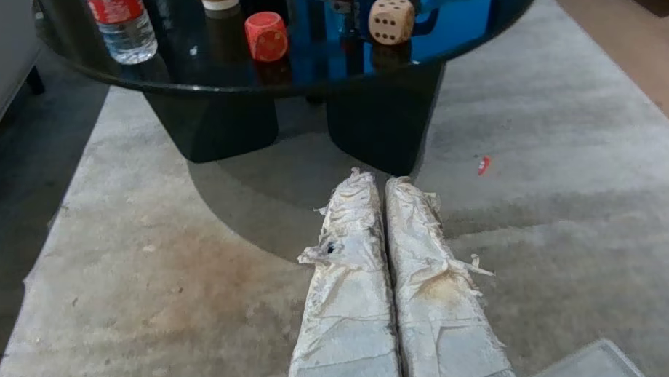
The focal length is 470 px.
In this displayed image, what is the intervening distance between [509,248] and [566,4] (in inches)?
47.60

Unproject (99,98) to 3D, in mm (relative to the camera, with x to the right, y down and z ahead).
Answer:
(-720, -273, 1456)

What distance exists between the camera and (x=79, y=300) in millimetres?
909

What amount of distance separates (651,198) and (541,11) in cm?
91.7

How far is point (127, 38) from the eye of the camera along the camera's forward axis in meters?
0.65

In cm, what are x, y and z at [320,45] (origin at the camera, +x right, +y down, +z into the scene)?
(-2.1, -20.4, 68.7)

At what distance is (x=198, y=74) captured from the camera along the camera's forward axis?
64.6 cm

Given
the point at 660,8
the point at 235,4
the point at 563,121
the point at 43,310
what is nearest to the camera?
the point at 235,4

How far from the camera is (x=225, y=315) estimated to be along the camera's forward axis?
2.825ft

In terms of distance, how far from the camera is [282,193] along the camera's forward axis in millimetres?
1083

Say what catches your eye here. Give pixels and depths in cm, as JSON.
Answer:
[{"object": "red die", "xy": [267, 35], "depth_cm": 63.3}, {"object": "beige die", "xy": [392, 20], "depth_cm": 64.7}]

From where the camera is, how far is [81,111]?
55.41 inches

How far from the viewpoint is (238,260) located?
3.133 feet

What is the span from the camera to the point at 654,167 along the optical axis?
1.07 meters

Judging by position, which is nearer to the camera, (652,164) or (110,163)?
(652,164)

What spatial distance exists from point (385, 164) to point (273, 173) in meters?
0.27

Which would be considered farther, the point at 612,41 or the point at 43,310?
the point at 612,41

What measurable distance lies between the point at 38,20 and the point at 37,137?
62.7cm
